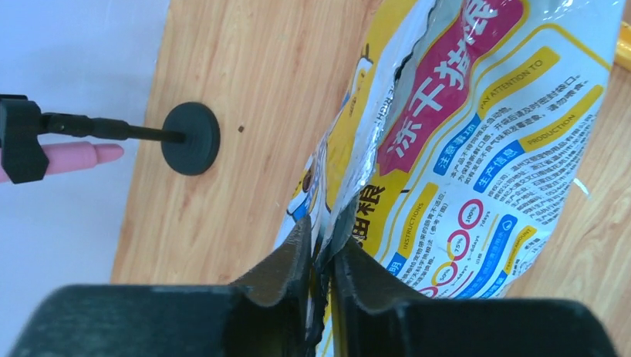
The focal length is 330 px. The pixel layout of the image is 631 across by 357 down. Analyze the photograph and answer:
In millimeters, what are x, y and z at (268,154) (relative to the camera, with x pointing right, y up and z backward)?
(-62, 32, -449)

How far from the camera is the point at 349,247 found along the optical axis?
10.9 centimetres

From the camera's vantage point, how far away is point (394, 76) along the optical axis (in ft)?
0.32

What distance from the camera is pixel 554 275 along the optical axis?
30.3 centimetres

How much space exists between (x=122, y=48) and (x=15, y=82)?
14.0cm

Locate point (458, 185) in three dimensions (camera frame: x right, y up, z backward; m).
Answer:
(0.074, -0.004, -0.170)

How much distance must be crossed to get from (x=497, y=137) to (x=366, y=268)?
110mm

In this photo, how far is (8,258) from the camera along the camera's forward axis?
462mm

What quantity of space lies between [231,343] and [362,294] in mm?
45

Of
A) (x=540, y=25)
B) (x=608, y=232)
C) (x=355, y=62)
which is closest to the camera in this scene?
(x=540, y=25)

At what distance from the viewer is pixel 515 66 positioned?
0.436 feet

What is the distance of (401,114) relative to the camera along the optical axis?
5.19 inches

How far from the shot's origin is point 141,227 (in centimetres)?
56.6

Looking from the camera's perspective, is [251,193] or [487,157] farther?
[251,193]

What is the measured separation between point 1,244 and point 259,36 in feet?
1.46

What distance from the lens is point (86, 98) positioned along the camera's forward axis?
0.48 m

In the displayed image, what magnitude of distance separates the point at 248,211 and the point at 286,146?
10.7cm

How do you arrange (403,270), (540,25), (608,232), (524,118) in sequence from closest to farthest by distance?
(540,25) → (524,118) → (403,270) → (608,232)

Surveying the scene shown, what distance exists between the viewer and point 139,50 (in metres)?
0.52

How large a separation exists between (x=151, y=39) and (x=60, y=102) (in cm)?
16.3

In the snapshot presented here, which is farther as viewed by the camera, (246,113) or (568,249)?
(246,113)

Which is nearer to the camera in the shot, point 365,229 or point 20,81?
point 365,229

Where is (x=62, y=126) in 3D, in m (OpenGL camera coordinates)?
(-0.262, 0.054, -0.349)
